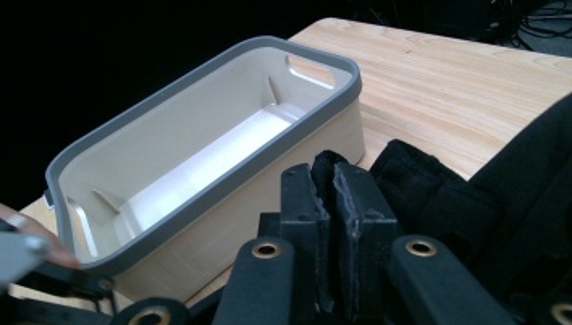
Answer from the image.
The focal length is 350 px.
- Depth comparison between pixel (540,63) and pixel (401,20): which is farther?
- Of the two, pixel (540,63) and pixel (401,20), the farther is pixel (401,20).
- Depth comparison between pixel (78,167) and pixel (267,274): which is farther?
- Of the two, pixel (78,167) and pixel (267,274), the farther is pixel (78,167).
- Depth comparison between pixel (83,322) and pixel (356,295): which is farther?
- Of the two, pixel (83,322) and pixel (356,295), the farther is pixel (83,322).
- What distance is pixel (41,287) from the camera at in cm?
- The camera sees pixel (41,287) at a depth of 17.8 centimeters.
